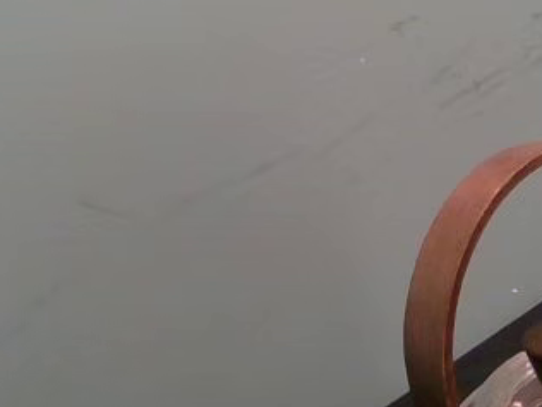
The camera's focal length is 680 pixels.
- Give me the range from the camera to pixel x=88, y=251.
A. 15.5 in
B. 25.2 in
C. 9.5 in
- A
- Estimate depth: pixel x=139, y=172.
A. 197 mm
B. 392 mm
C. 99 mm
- B
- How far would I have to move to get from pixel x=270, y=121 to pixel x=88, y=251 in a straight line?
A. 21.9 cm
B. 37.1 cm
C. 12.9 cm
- C
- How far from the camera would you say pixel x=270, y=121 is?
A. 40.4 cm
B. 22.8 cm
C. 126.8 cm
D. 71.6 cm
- A
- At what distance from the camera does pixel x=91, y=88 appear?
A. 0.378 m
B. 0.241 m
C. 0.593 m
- A
